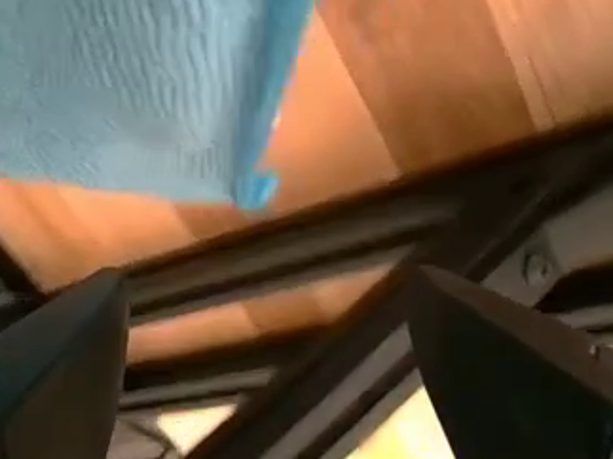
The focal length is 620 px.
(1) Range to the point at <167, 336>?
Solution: 0.284 m
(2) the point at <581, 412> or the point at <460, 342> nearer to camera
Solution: the point at <581, 412>
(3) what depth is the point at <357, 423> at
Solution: 0.162 m
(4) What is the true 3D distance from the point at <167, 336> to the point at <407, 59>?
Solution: 0.168 m
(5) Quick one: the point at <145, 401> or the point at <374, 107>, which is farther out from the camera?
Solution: the point at <145, 401>
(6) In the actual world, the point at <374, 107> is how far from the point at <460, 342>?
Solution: 0.119 m
